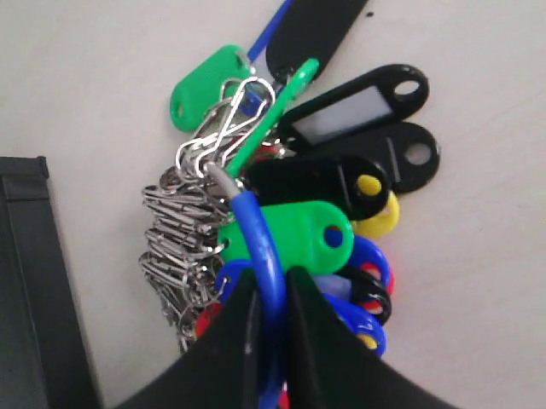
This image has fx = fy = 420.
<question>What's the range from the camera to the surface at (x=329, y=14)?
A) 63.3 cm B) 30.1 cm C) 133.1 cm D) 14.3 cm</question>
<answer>D</answer>
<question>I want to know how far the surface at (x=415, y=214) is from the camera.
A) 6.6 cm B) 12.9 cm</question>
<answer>B</answer>
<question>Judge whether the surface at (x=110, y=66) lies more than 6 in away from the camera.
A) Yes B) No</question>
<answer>A</answer>
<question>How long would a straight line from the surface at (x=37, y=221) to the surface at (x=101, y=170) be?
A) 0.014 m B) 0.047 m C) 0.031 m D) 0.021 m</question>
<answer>B</answer>
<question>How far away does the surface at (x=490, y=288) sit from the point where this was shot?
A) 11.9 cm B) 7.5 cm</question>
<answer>A</answer>
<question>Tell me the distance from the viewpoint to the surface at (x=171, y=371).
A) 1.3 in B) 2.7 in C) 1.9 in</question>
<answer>B</answer>
